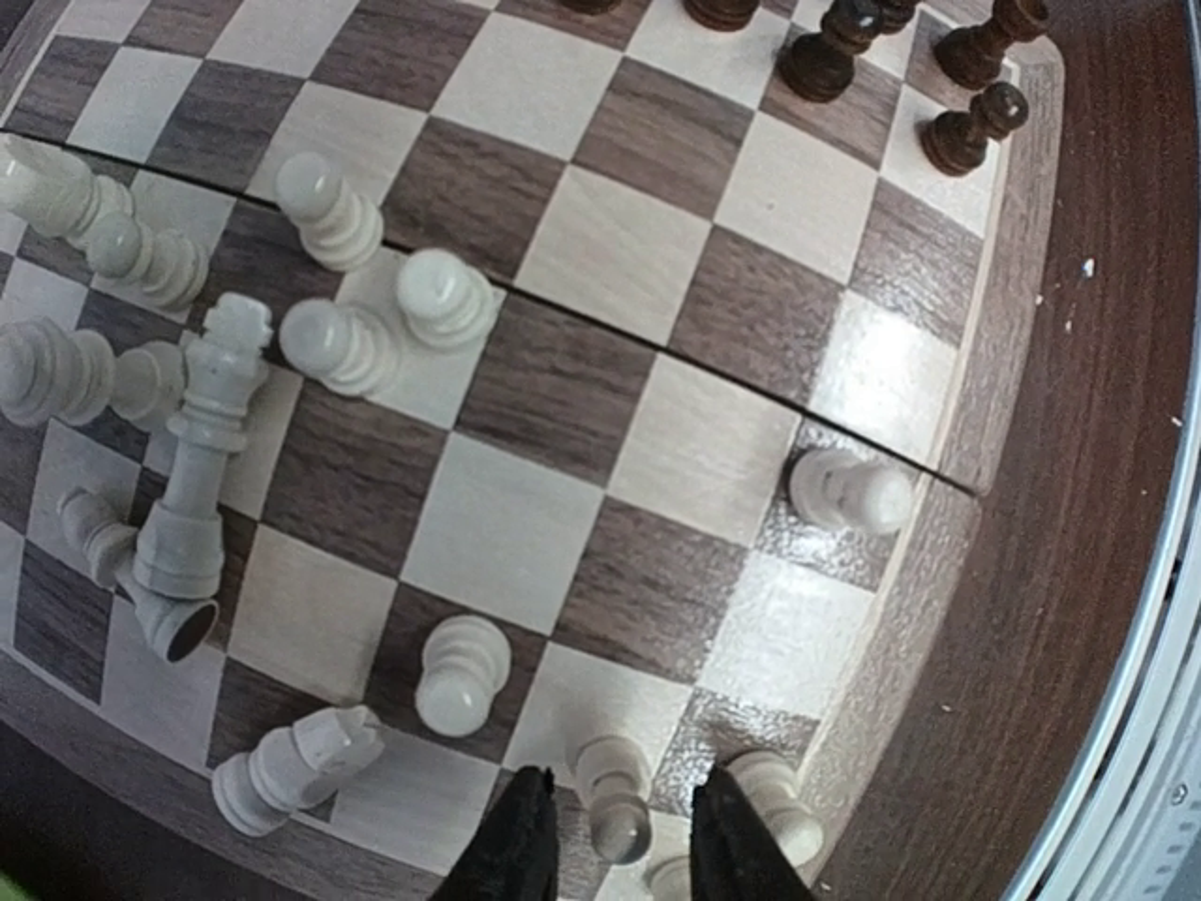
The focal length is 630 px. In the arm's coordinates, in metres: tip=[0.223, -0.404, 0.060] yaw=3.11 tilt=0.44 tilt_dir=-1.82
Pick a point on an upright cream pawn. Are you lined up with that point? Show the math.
Upright cream pawn: pixel (616, 789)
Spot straight below the gripper: (613, 743)
Gap right in the image: about 0.000 m
Gap up in the image: about -0.006 m
Image right, in the arm's axes = (cos(yaw), sin(yaw)) = (cos(3.11), sin(3.11)) = (-1.000, 0.032)
Image up, in the arm's axes = (-sin(yaw), cos(yaw)) = (-0.032, -1.000)
Move = gap right * image right + gap up * image up = 0.000 * (-1.000, 0.032) + (-0.006) * (-0.032, -1.000) = (0.000, 0.006) m
Target = tip + move = (0.223, -0.404) + (0.000, 0.006) = (0.223, -0.398) m
Distance to move = sqrt(0.000^2 + 0.006^2) = 0.006 m
Lined up (within 0.02 m)? 0.006 < 0.02, so yes
